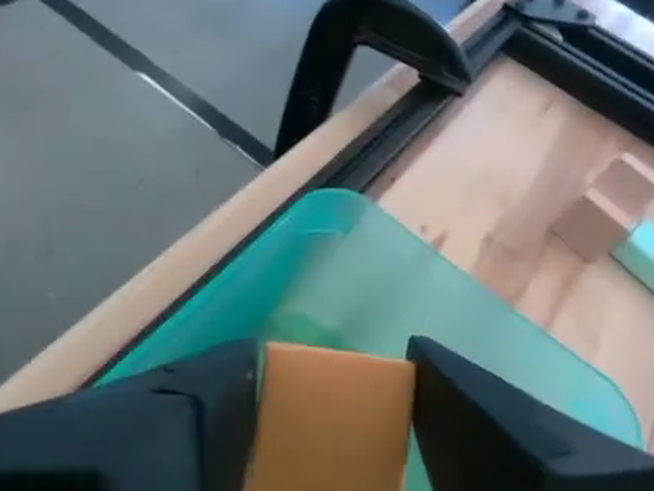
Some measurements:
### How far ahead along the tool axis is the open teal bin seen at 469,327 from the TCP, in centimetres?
6.0 centimetres

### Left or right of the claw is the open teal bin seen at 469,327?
right

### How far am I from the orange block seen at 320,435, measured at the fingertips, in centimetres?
1.9 centimetres

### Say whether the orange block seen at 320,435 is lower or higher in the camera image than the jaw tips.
lower

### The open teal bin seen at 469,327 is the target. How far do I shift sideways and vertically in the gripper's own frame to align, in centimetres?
5.2 centimetres to the right, 2.0 centimetres down

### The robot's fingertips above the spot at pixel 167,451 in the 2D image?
yes

